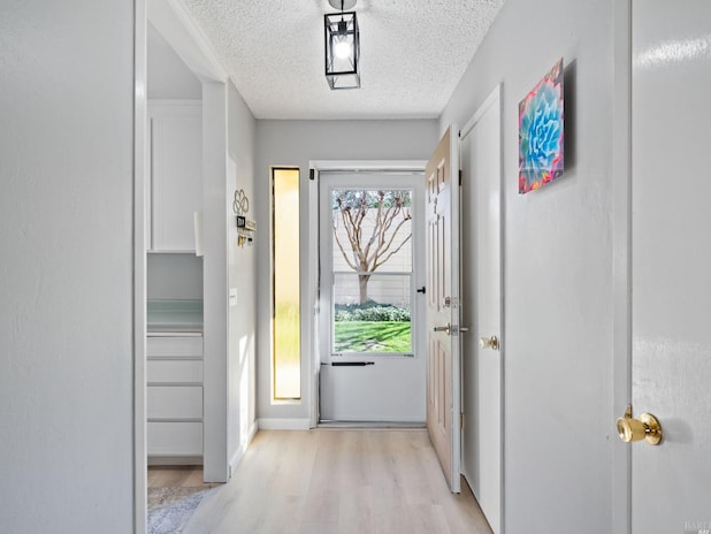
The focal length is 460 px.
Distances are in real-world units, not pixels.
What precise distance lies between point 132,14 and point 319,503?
245 cm

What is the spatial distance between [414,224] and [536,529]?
2611 millimetres

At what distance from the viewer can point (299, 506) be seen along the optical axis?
251cm

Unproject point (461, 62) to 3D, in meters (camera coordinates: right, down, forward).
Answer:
(0.64, -1.23, 2.77)

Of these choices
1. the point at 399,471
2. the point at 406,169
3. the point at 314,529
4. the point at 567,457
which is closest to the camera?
the point at 567,457

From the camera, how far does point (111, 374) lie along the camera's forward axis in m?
1.41

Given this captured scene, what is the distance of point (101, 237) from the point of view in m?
1.37

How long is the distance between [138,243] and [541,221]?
1.44m

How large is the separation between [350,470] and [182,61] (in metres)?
2.74

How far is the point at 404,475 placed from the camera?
2894 millimetres

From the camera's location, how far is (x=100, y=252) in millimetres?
1362

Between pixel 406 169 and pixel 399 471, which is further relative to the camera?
pixel 406 169

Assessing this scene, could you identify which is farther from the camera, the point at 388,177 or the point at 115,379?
the point at 388,177

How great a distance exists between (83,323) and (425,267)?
2.98 m

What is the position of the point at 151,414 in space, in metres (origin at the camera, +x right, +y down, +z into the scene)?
(-1.35, 0.98, 3.04)

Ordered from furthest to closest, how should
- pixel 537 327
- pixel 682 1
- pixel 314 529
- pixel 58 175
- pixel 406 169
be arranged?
pixel 406 169 → pixel 314 529 → pixel 537 327 → pixel 58 175 → pixel 682 1

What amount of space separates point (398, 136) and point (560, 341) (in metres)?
2.70

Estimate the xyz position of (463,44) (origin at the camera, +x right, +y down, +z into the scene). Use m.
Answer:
(0.60, -1.23, 2.54)

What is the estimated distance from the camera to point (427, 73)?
9.58 feet

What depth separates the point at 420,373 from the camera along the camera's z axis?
12.9 ft

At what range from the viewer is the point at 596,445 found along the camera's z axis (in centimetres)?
126

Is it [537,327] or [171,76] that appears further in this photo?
[171,76]

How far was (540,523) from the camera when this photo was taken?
65.6 inches
